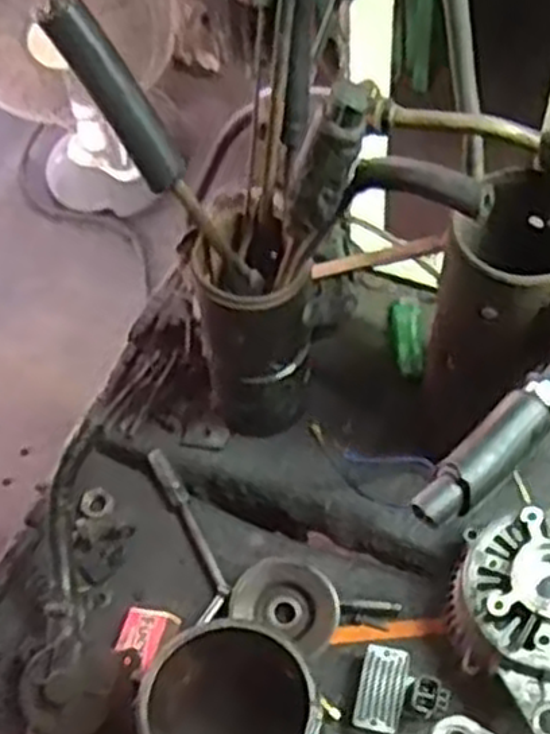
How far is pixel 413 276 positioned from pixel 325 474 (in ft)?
0.647

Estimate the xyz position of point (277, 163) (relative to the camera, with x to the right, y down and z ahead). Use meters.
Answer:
(0.002, -0.124, 0.609)

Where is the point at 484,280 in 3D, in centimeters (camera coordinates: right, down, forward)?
(12.7, -5.1, 57.8)

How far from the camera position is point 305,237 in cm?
59.1

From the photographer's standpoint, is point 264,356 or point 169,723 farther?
point 264,356

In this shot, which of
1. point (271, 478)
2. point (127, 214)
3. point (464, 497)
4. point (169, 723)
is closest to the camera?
point (464, 497)

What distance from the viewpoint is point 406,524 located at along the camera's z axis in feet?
2.338

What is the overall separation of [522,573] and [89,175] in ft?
5.707

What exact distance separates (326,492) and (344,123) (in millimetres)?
316

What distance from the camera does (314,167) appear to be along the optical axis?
0.544 meters

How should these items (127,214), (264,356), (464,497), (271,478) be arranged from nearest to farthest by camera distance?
(464,497)
(264,356)
(271,478)
(127,214)

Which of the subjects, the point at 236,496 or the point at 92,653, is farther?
the point at 236,496

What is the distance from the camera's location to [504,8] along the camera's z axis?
2.323 meters

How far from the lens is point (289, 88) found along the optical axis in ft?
1.904

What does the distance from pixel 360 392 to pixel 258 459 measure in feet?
0.434

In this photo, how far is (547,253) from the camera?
0.611 meters

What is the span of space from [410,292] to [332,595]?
28.7 cm

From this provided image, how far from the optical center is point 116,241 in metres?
2.099

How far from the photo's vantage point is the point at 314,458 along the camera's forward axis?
2.445 ft

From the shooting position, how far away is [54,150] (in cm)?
216.9

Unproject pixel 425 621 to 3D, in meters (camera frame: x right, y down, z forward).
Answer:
(0.113, 0.190, 0.677)

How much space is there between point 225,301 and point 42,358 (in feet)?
4.537

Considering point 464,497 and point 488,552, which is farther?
point 488,552
